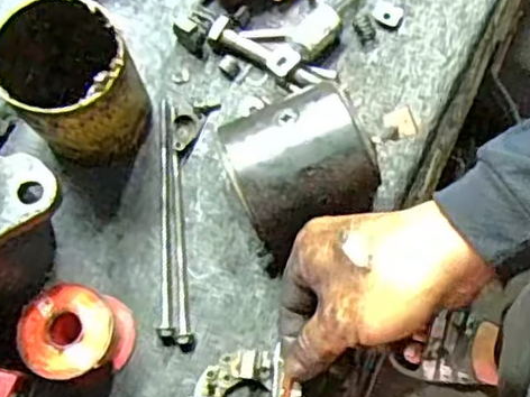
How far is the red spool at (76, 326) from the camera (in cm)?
43.9
